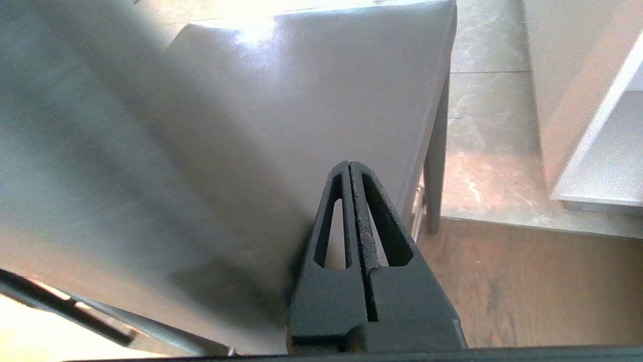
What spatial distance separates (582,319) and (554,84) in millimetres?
488

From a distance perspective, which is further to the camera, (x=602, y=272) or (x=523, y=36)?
(x=523, y=36)

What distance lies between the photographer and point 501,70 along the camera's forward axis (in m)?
1.117

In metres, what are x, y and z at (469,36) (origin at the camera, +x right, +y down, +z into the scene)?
(0.583, -0.581, 1.272)

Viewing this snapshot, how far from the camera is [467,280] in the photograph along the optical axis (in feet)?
2.377

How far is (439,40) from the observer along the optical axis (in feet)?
1.094

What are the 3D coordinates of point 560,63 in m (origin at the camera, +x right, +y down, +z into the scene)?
(0.503, -0.255, 0.678)

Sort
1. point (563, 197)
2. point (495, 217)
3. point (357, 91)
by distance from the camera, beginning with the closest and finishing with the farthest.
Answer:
point (357, 91)
point (563, 197)
point (495, 217)

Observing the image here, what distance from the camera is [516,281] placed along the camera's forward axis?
2.296 ft

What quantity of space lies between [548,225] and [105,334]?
3.709ft

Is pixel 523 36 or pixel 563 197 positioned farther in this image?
pixel 523 36

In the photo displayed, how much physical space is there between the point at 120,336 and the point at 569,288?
3.597 feet

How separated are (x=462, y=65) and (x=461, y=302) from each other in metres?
0.869

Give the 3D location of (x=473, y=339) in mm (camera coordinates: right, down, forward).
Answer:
(306, 315, 654)

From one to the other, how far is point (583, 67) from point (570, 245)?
392mm

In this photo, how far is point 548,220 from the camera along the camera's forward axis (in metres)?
0.761

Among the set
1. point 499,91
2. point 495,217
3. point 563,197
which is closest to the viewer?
point 563,197

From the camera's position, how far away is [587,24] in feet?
1.803

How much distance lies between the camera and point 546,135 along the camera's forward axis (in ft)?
2.368

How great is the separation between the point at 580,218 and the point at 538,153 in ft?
0.702

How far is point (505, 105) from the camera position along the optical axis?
1016 millimetres

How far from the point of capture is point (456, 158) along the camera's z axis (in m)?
0.937
